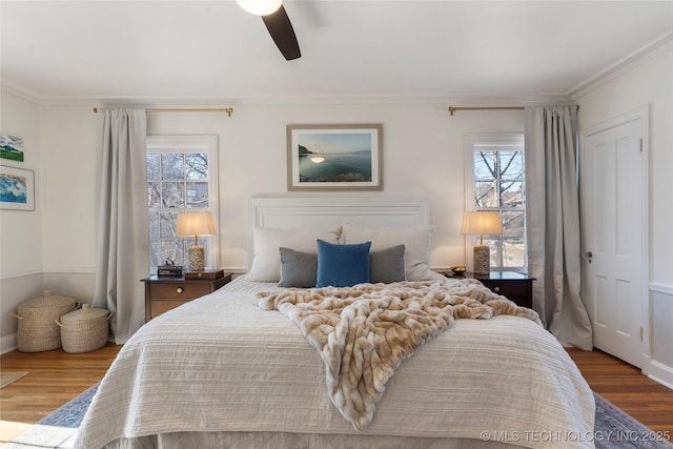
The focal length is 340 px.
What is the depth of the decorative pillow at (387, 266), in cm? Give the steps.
Endpoints: (387, 248), (387, 283)
True size: about 27.0 cm
Size in the image = 283 - 248 = 35 px
Distance = focal length * true size / size in the image = 340 * 27.0 / 35 = 262.3 cm
